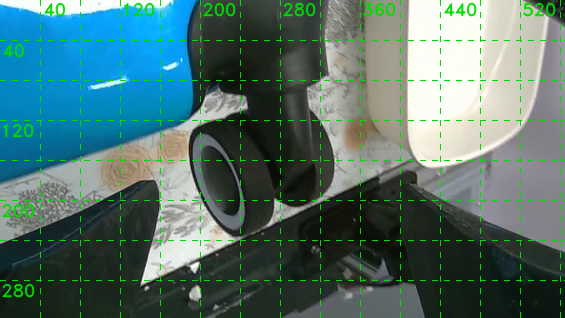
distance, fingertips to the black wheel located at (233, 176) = 1.3 in
